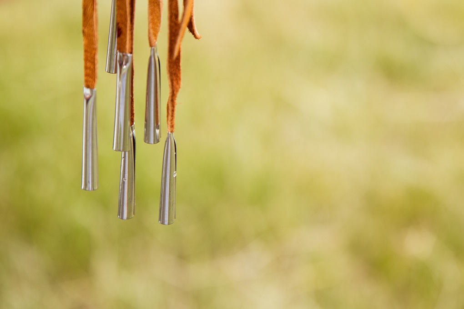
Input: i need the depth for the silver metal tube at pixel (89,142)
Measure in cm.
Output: 31 centimeters
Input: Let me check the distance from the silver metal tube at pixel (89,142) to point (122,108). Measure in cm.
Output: 2 centimeters
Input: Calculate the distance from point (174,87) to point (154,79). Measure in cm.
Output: 1 centimeter
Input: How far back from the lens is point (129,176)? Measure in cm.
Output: 33 centimeters
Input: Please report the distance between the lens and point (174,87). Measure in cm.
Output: 31 centimeters
